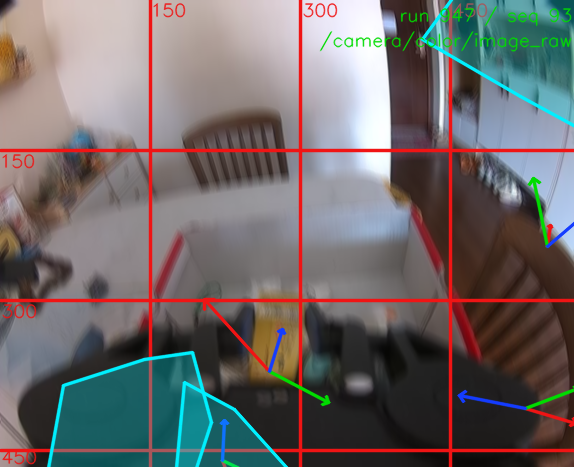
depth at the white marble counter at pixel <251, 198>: 22 inches
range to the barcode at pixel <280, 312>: 5 inches
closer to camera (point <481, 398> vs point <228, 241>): Point <481, 398>
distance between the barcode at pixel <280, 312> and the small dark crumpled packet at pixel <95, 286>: 17 inches
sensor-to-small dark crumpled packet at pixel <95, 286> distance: 16 inches
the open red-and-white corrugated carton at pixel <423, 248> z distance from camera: 10 inches
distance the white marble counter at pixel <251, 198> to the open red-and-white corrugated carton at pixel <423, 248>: 15 inches
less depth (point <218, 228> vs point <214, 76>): Point <218, 228>
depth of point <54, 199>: 33 inches
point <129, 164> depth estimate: 45 inches
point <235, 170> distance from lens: 49 inches
